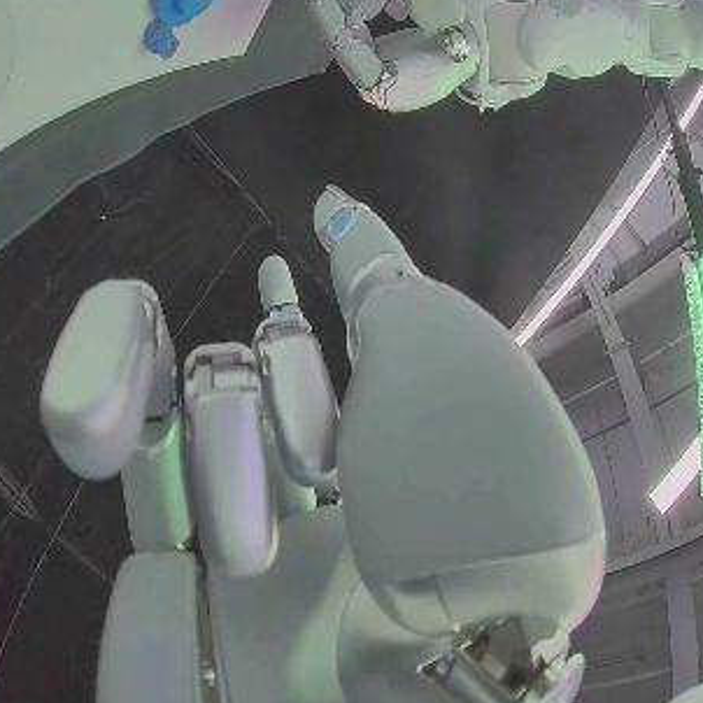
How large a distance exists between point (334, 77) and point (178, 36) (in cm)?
65.2

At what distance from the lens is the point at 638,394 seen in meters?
1.510

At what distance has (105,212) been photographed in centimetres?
56.7

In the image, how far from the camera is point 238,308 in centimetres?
88.8

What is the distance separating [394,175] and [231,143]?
49.8 cm

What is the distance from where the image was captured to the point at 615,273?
2.308m

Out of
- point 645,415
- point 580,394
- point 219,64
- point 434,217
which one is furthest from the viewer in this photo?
point 580,394

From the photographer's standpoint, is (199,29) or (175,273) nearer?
(199,29)

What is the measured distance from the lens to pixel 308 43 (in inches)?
17.54

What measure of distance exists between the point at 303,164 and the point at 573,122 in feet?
2.805

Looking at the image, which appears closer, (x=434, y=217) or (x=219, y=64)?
(x=219, y=64)

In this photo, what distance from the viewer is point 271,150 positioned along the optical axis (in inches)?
32.64

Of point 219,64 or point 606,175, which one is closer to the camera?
point 219,64

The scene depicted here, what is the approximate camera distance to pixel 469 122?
2.481 ft

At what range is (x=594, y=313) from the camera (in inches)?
83.39

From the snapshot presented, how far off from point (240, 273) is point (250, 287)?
0.045 metres

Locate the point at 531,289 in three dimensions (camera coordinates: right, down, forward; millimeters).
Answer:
(712, -186, 1101)

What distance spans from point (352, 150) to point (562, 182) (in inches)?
27.61

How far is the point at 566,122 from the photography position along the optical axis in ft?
2.338

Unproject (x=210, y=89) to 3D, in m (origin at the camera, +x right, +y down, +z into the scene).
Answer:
(-0.174, -0.248, 0.303)

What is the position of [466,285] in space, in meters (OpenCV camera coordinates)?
(0.424, -0.192, 1.094)

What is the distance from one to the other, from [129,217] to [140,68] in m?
0.581

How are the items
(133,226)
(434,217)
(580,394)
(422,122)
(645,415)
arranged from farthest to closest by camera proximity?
(580,394)
(645,415)
(434,217)
(422,122)
(133,226)
